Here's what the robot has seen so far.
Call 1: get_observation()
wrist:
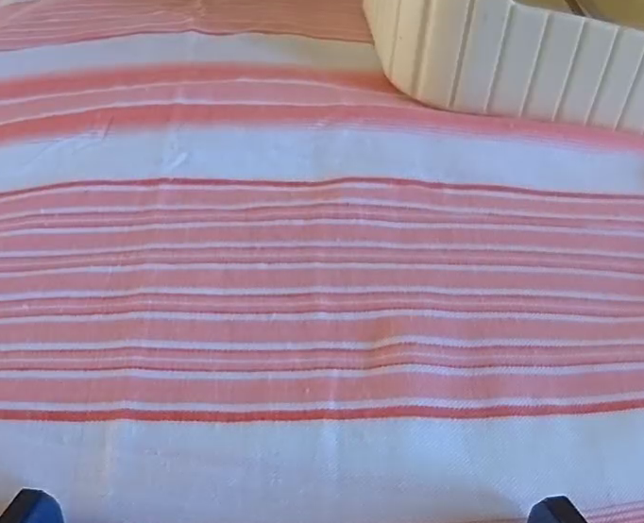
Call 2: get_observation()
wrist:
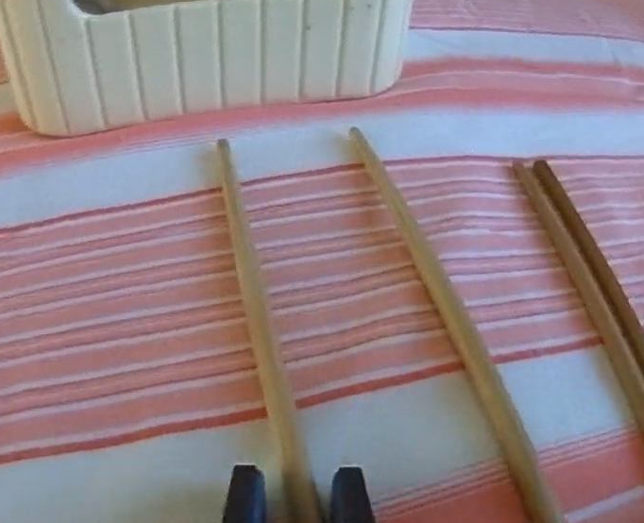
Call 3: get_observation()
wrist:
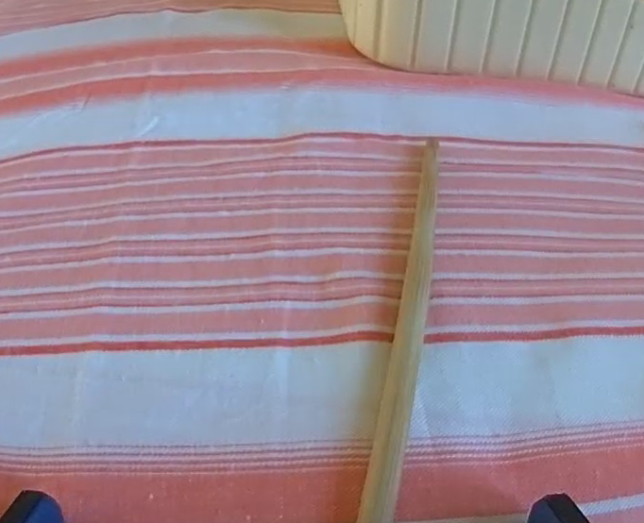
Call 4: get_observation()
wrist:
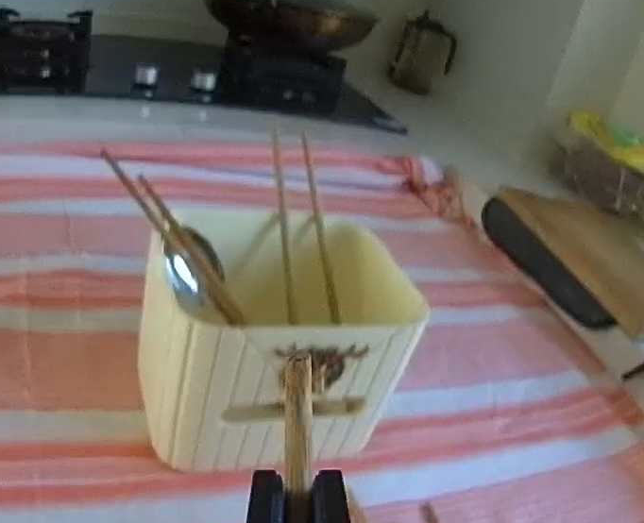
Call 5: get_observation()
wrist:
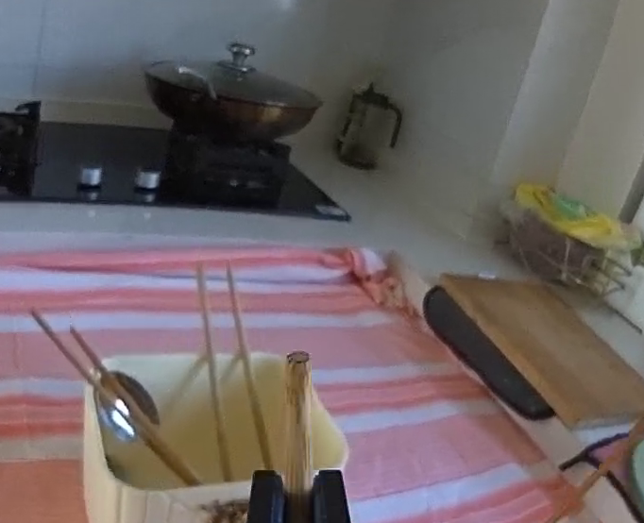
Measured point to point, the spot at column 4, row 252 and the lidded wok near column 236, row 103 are 41.6 centimetres apart.
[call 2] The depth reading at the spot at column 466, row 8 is 30.3 centimetres.
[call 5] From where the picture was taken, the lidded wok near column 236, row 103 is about 87.5 centimetres away.
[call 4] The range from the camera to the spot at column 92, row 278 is 48.7 centimetres.
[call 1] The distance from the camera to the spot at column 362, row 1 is 28.7 centimetres.
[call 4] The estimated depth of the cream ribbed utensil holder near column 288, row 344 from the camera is 31.1 centimetres.
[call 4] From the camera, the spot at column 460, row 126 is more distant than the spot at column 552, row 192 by 20.7 centimetres.
